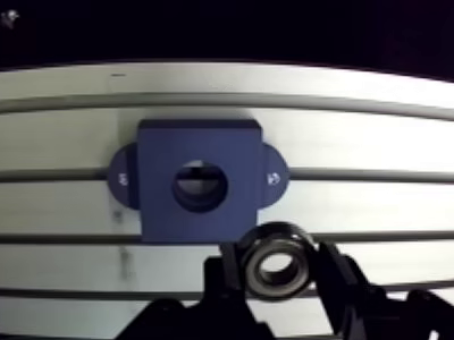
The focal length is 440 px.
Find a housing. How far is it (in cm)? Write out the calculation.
Position in the image: (159, 187)
Opposite edges: (107, 181), (288, 181)
Size in pixels = 288 - 107 = 181 px
Physical size: about 11.9 cm
Depth = focal length * physical size / size in pixels = 440 * 11.9 / 181 = 28.9 cm
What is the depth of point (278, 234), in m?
0.17
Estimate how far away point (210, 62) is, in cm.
25.9
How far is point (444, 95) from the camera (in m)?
0.27
